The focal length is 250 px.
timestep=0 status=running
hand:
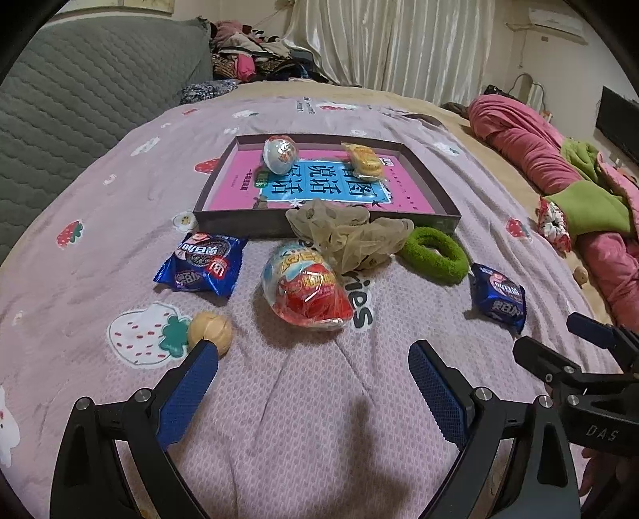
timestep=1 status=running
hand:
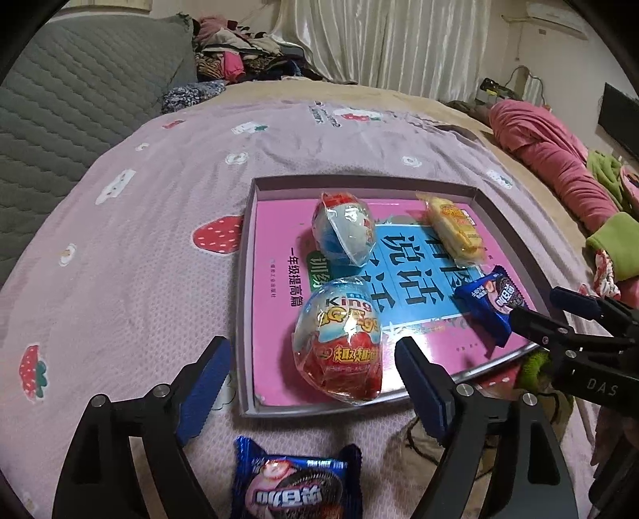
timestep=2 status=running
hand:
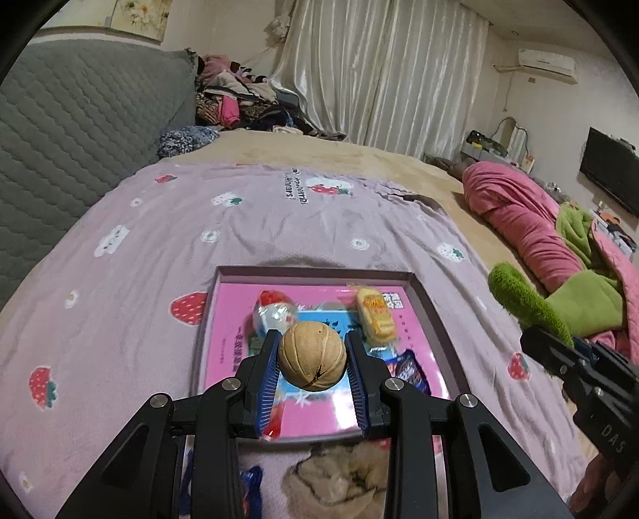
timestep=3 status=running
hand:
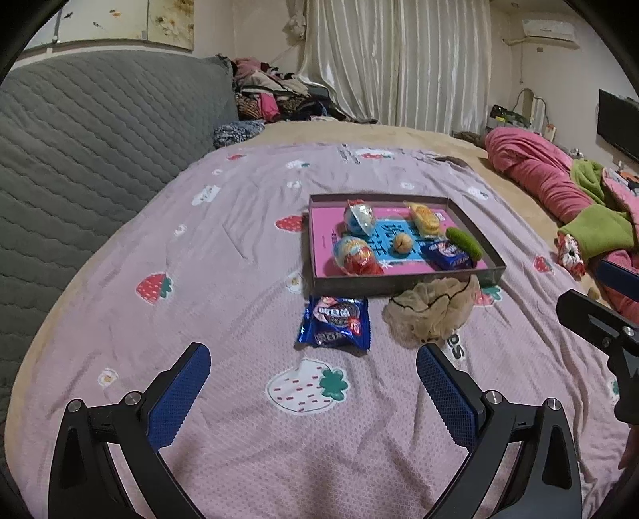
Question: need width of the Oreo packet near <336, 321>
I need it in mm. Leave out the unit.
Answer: 74

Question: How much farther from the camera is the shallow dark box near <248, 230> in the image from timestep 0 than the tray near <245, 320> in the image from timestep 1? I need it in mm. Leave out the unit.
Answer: 90

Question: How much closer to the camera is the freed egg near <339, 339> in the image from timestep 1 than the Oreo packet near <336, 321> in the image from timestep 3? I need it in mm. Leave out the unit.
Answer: 131

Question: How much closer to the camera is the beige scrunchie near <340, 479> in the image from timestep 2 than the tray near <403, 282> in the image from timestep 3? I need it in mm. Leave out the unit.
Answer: 150

